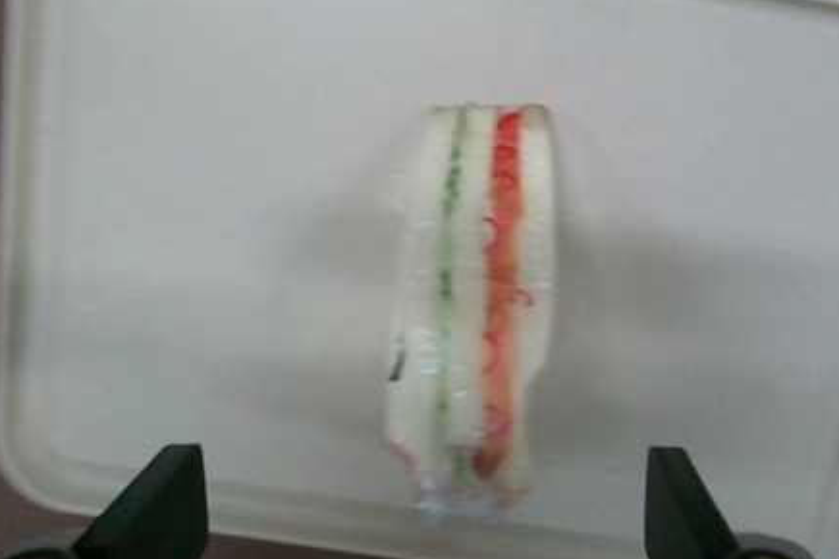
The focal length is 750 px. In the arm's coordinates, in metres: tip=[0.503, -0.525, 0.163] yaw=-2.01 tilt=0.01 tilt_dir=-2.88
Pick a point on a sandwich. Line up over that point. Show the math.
Sandwich: at (473, 305)
Going straight down, the gripper lands at: (448, 328)
Offset right in the image: about 0.009 m
Offset up in the image: about 0.007 m
Image right, in the arm's axes = (cos(yaw), sin(yaw)) = (cos(-2.01), sin(-2.01)) = (-0.425, -0.905)
Image up, in the arm's axes = (-sin(yaw), cos(yaw)) = (0.905, -0.425)
Move = offset right * image right + offset up * image up = 0.009 * (-0.425, -0.905) + 0.007 * (0.905, -0.425) = (0.003, -0.011) m
Target = tip + move = (0.503, -0.525) + (0.003, -0.011) = (0.506, -0.536) m
Length of the move = sqrt(0.003^2 + (-0.011)^2) = 0.011 m
Lined up to begin with (within 0.02 m)? 0.011 < 0.02, so yes
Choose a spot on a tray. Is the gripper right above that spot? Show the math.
Tray: at (176, 93)
Going straight down, the gripper lands at: (448, 328)
Offset right in the image: about -0.109 m
Offset up in the image: about 0.079 m
Image right, in the arm's axes = (cos(yaw), sin(yaw)) = (cos(-2.01), sin(-2.01)) = (-0.425, -0.905)
Image up, in the arm's axes = (-sin(yaw), cos(yaw)) = (0.905, -0.425)
Move = offset right * image right + offset up * image up = -0.109 * (-0.425, -0.905) + 0.079 * (0.905, -0.425) = (0.118, 0.065) m
Target = tip + move = (0.503, -0.525) + (0.118, 0.065) = (0.621, -0.460) m
Length of the move = sqrt(0.118^2 + 0.065^2) = 0.135 m
Lined up (within 0.02 m)? 0.135 >= 0.02, so no
